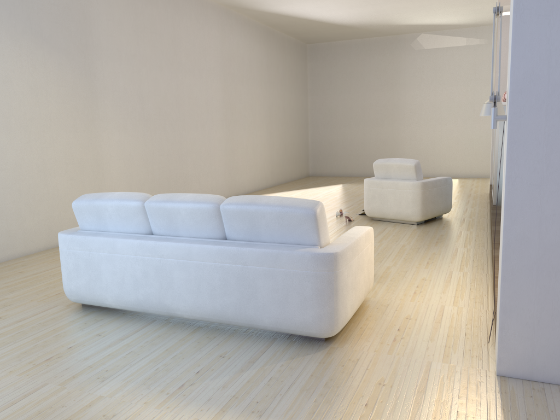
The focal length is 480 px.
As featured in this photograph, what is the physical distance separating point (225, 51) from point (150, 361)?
24.4 feet

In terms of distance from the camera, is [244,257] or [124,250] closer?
[244,257]

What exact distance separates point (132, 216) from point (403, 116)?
408 inches

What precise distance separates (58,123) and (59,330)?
3201 mm

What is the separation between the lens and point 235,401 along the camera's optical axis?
228 cm

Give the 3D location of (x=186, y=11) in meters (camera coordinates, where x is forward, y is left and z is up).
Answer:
(7.87, 1.52, 3.22)

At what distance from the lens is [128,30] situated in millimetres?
6627

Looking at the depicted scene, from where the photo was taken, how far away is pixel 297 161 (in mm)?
12779

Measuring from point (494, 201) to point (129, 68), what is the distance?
535 cm

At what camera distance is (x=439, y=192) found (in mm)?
6457

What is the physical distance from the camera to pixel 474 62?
38.1 ft

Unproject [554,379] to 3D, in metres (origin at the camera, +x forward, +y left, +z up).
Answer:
(2.34, -1.33, -0.82)

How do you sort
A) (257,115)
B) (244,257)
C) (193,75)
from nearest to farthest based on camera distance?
(244,257)
(193,75)
(257,115)

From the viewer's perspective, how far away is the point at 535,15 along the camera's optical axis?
2139 mm

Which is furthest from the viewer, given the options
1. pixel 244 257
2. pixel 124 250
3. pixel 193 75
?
pixel 193 75

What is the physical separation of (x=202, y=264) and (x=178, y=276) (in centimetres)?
20

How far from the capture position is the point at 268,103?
1096cm

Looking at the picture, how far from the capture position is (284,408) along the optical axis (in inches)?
86.9

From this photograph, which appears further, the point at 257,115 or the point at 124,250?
the point at 257,115

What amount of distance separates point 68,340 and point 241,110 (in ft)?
24.0

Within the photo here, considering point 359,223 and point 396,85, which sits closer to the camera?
point 359,223

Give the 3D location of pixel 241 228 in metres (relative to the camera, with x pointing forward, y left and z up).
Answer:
(3.00, 0.24, -0.11)

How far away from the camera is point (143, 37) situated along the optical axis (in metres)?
6.92
